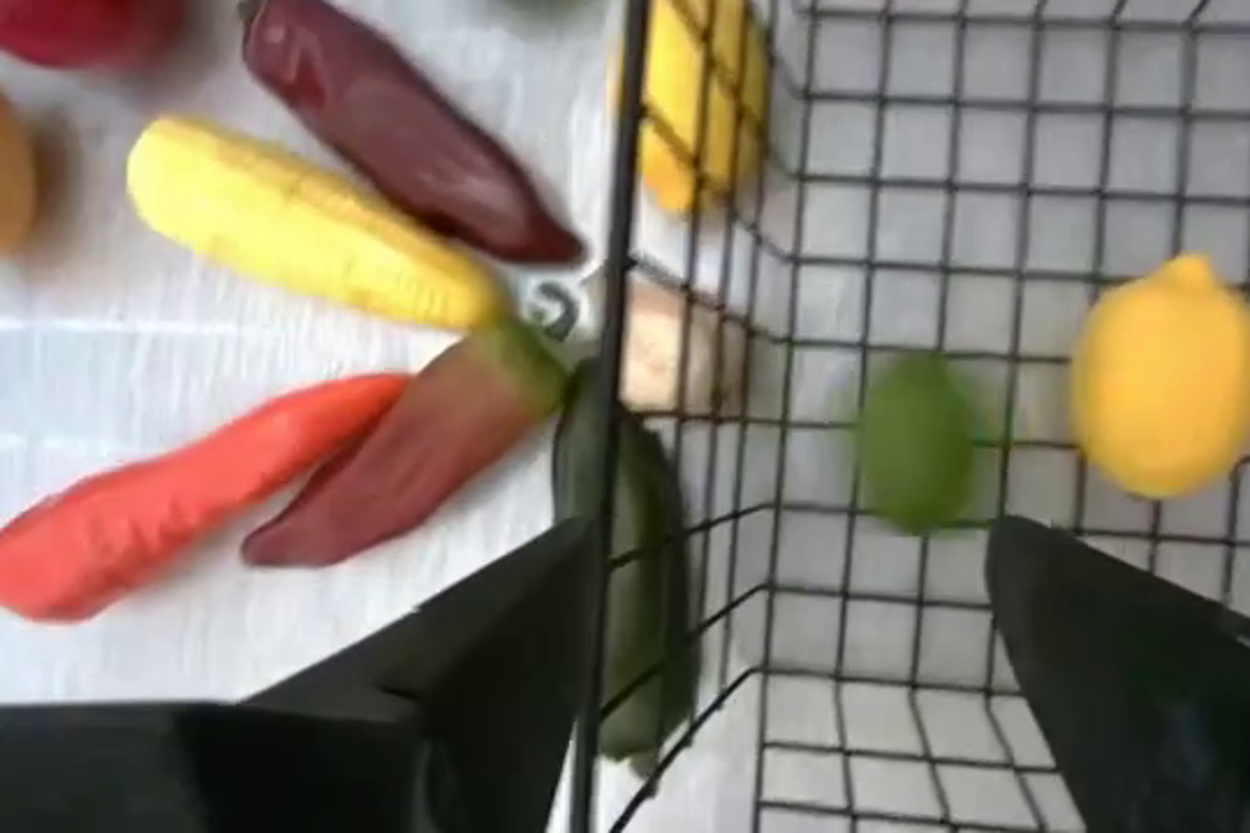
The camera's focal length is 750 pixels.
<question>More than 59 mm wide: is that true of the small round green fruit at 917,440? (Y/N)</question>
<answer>N.</answer>
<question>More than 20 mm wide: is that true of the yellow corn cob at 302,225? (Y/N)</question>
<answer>Y.</answer>
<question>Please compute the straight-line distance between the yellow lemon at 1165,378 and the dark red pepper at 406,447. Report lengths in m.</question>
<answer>About 0.222 m.</answer>
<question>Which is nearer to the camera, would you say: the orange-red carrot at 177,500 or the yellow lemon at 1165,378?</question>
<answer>The yellow lemon.</answer>
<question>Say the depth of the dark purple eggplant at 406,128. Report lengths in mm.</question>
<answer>About 237 mm.</answer>
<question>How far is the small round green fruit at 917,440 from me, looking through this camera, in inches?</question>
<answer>About 9.2 in.</answer>
